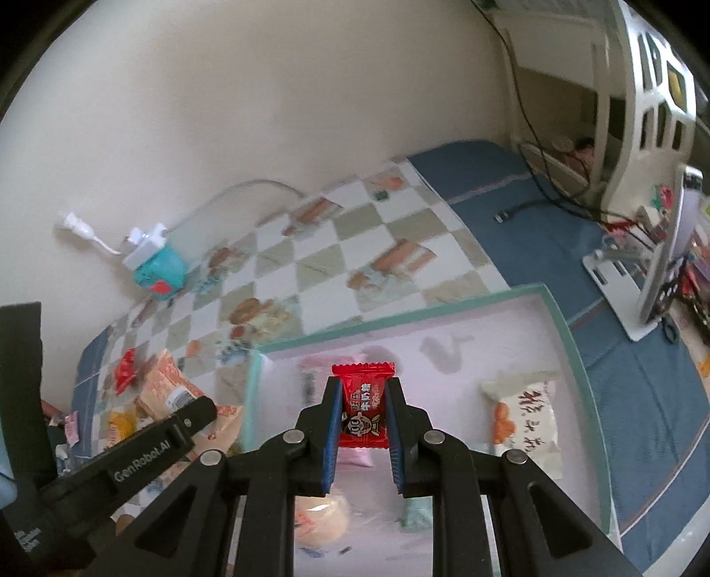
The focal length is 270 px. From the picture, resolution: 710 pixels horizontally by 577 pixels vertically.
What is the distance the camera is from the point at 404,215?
1.130 feet

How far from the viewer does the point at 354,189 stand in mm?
408

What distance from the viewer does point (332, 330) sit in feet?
0.820

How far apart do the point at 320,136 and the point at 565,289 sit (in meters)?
0.414

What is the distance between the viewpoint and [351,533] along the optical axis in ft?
0.555

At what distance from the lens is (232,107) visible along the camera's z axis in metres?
0.295

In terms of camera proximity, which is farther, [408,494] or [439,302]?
[439,302]

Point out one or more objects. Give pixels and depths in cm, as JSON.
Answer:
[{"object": "small red candy wrapper", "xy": [363, 400], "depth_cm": 11.0}, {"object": "round pale cake", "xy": [320, 519], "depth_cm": 14.6}]

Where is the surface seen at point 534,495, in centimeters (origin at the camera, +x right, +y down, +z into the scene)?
(4.6, 4.8, 4.8)

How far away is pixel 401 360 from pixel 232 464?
7.51 inches

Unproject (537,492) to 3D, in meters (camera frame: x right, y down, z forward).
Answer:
(0.046, 0.047, 0.048)

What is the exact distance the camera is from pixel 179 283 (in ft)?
1.436

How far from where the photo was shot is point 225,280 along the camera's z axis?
1.302ft

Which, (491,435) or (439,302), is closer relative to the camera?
(491,435)

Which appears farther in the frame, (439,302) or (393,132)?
(393,132)

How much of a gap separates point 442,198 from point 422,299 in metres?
0.172

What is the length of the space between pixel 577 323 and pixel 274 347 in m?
0.303

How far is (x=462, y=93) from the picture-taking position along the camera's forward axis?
0.343m
